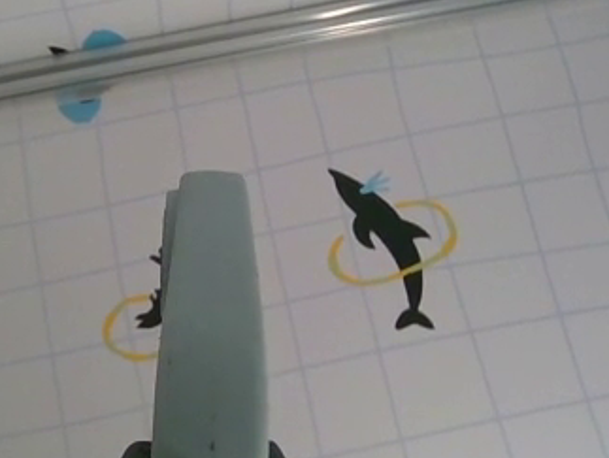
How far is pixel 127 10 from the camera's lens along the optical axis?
0.73 metres

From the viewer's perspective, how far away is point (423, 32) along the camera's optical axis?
0.85 m

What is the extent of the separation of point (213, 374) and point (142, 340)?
0.67m

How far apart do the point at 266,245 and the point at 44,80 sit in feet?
0.98

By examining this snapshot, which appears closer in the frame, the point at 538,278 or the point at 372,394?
the point at 372,394

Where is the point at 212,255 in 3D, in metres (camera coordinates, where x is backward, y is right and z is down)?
(-0.093, -0.012, 0.003)

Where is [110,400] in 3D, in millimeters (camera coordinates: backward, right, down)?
(-703, -189, 168)

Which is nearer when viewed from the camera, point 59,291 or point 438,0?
point 59,291

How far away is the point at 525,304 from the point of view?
0.78m

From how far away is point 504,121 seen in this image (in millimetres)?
833

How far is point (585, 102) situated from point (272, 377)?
452mm

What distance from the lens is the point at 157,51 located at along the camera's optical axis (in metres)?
0.79

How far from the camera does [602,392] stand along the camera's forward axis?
0.76 m

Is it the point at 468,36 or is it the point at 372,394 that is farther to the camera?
the point at 468,36

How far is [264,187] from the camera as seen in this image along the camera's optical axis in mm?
783

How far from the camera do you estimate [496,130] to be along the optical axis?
829mm

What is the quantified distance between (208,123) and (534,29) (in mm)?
381
